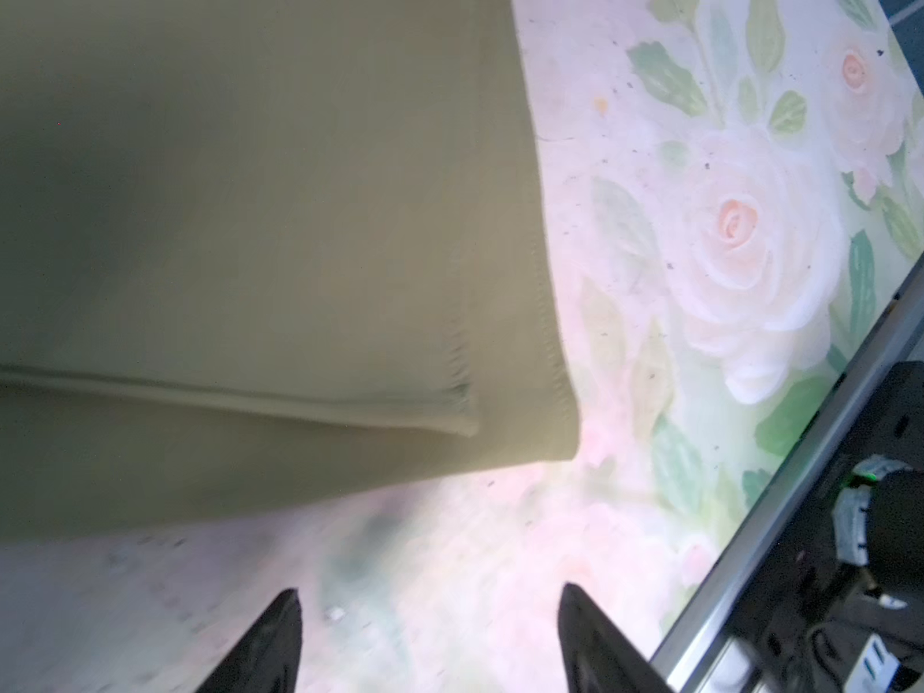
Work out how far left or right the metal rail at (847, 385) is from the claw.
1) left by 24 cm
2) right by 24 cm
2) right by 24 cm
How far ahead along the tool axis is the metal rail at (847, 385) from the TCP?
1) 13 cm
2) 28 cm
1) 13 cm
